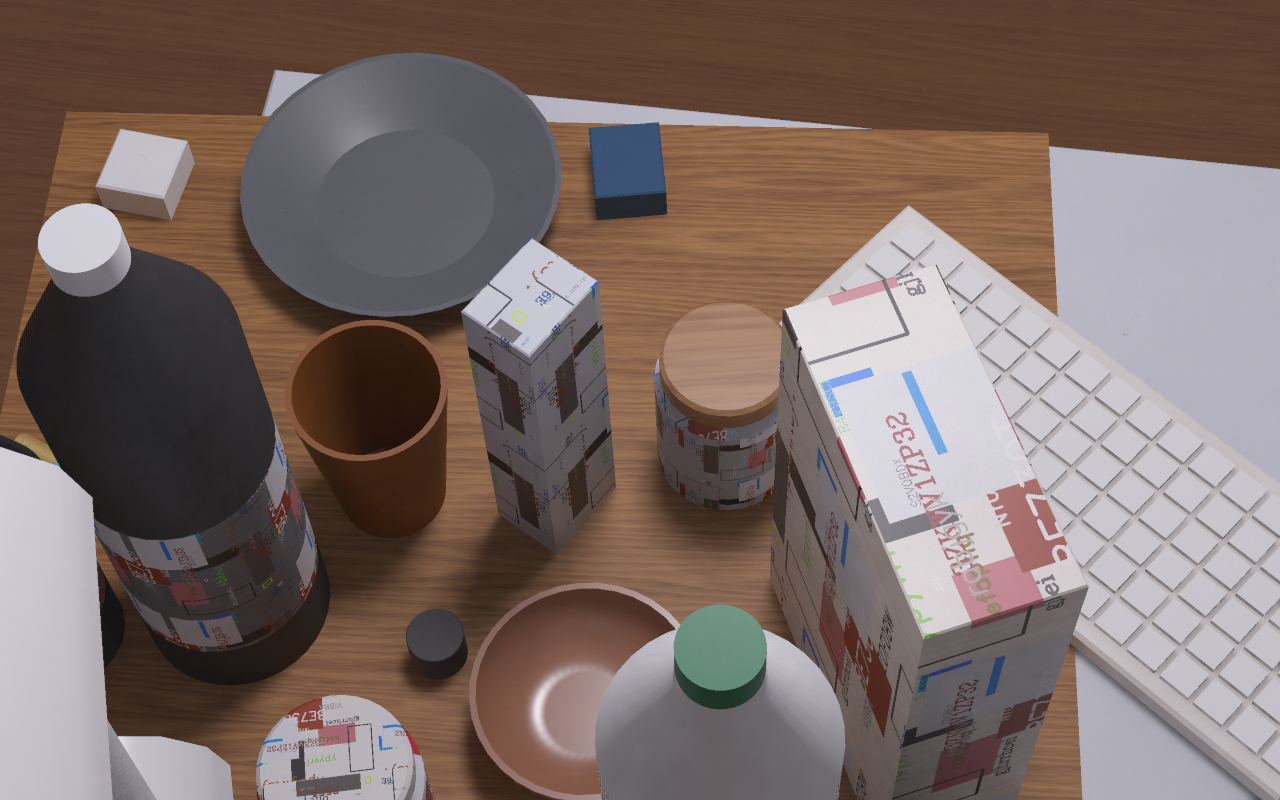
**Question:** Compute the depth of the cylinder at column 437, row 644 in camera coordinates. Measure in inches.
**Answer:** roughly 40.9 inches

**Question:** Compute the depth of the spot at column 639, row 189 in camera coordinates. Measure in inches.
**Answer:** roughly 45.8 inches

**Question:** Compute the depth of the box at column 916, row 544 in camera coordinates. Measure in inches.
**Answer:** roughly 32.0 inches

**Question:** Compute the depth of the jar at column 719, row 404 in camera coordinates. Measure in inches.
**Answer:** roughly 39.9 inches

